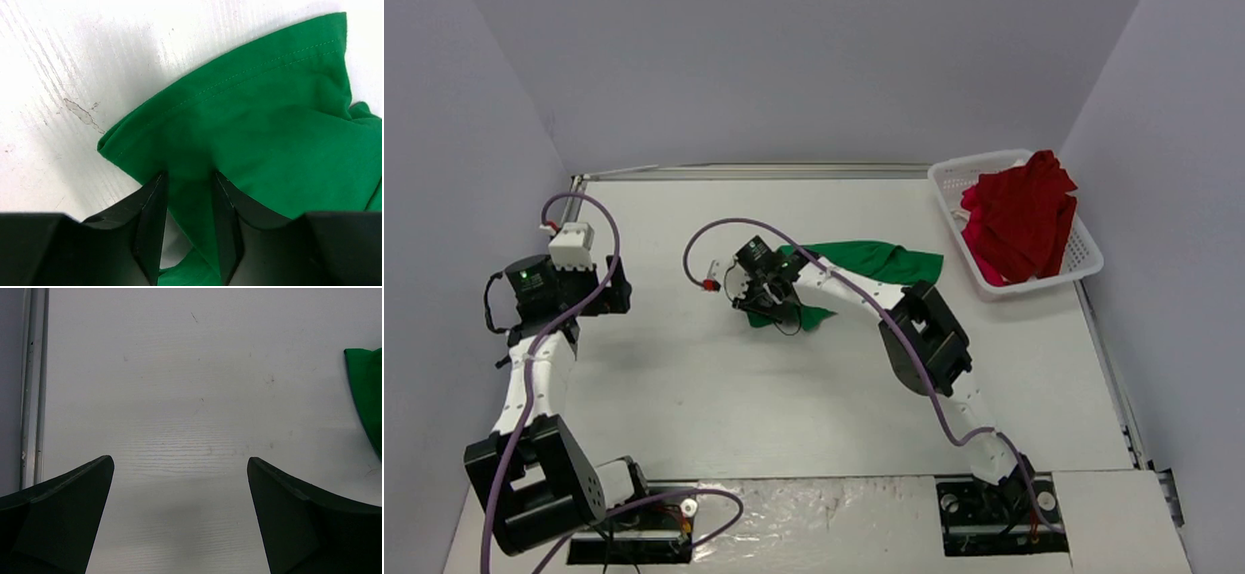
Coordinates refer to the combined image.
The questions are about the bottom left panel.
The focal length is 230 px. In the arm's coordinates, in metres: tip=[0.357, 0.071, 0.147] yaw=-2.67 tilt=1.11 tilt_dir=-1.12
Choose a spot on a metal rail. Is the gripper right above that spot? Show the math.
Metal rail: pixel (33, 383)
Going straight down, the gripper lands at: (179, 473)
Gap right in the picture ≈ -0.194 m
Gap up in the picture ≈ 0.117 m
Picture right, in the arm's axes = (cos(yaw), sin(yaw)) = (cos(-2.67), sin(-2.67)) = (-0.891, -0.454)
Picture up, in the arm's axes = (-sin(yaw), cos(yaw)) = (0.454, -0.891)
Move = gap right × picture right + gap up × picture up = -0.194 × (-0.891, -0.454) + 0.117 × (0.454, -0.891) = (0.226, -0.016) m
New position = tip + move = (0.357, 0.071) + (0.226, -0.016) = (0.583, 0.055) m
Distance to move = √(0.226² + (-0.016)²) = 0.227 m
Lined up (within 0.02 m)? 0.227 ≥ 0.02, so no
